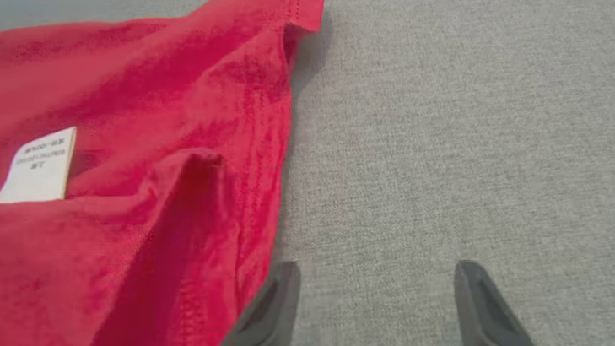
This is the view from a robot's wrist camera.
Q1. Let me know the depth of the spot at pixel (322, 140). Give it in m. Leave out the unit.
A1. 0.167

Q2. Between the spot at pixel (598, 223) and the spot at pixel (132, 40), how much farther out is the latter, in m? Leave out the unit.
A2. 0.094

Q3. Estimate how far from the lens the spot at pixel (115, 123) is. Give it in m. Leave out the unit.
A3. 0.185

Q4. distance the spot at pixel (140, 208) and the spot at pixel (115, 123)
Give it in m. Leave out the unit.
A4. 0.064

